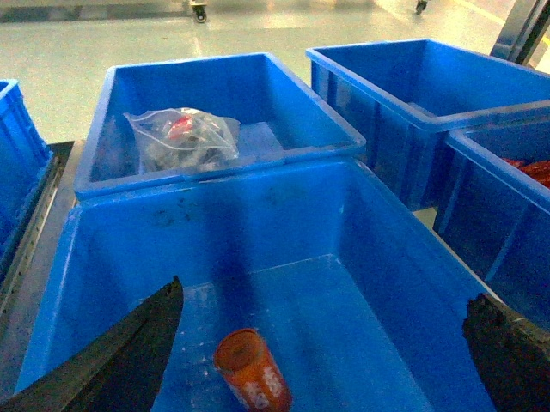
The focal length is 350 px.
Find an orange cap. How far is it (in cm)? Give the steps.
Location: (251, 372)
Opposite edges: (229, 387), (276, 364)
Size in the image = √((276 − 229)² + (387 − 364)²) = 52 px
Actual size ≈ 4.3 cm
Distance from the camera = focal length × actual size / size in the image = 350 × 4.3 / 52 = 28.9 cm
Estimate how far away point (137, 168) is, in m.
0.67
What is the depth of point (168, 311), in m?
0.09
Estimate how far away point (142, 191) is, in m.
0.36
